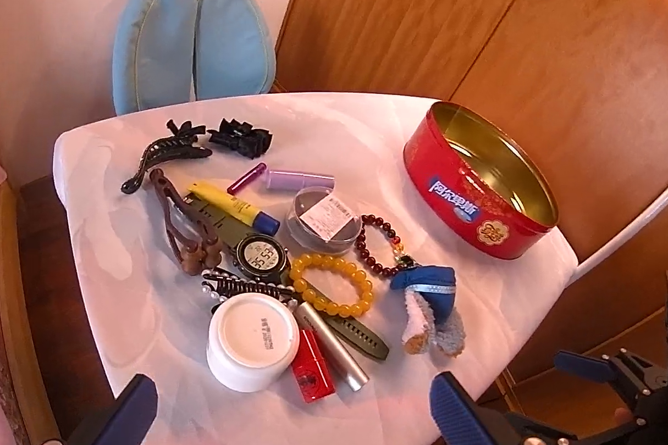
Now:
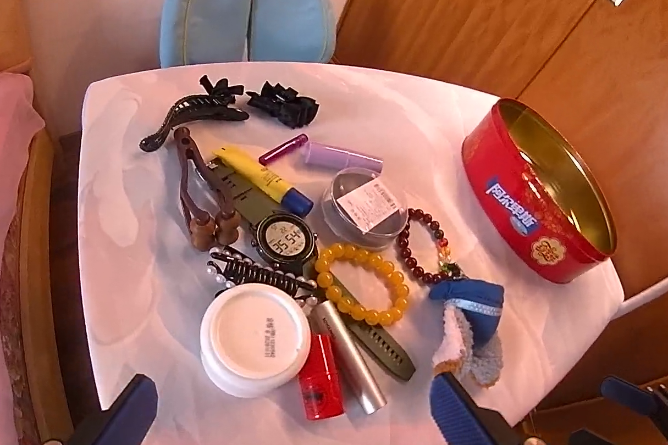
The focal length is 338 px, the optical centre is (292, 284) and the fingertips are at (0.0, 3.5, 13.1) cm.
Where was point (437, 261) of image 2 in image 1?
[393, 256]
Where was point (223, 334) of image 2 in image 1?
[229, 335]
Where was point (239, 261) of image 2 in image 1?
[227, 278]
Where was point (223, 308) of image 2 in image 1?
[225, 315]
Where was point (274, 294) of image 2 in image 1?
[264, 299]
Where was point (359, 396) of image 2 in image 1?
[346, 378]
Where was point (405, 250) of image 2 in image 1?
[363, 252]
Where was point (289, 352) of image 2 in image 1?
[284, 343]
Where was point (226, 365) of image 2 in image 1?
[235, 359]
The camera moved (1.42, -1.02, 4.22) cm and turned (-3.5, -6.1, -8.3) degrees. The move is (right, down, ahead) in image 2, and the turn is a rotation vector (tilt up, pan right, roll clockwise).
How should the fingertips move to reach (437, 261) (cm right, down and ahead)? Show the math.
Match in image 1: (393, 256)
Lens distortion: small
Corrected for the turn = (393, 256) rotated by (3.5, 6.1, 8.3) degrees = (439, 252)
Parallax in y = 252 - 261 = -9 px, too small to triangulate
Depth by eye ~ 29.6 cm
Right of the camera ~ 13.7 cm
Down from the camera ~ -2.1 cm
From the fingertips = (right, down, depth) - fingertips = (13.7, -2.1, 29.6) - (0.0, 3.5, 13.1) = (13.7, -5.6, 16.5) cm
Would closing now pinch that exact spot? no
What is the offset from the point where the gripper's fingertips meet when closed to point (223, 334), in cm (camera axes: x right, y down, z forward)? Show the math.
Match in image 1: (229, 335)
Lens distortion: small
Corrected for the turn = (229, 335) rotated by (3.5, 6.1, 8.3) degrees = (261, 307)
Parallax in x = 261 - 223 = 38 px
Pixels from centre = 261 - 292 = -31 px
Depth = (focal length * move right - pixels from centre * move ahead) / parallax = (338 * 1.42 - (-31) * 4.22) / 38 = (479.96 - (-130.82)) / 38 = 610.78 / 38 = 16.1 cm
Right of the camera ~ -3.4 cm
Down from the camera ~ 2.5 cm
From the fingertips = (right, down, depth) - fingertips = (-3.4, 2.5, 16.1) - (0.0, 3.5, 13.1) = (-3.4, -1.0, 3.0) cm
Would closing now pinch that exact spot? no
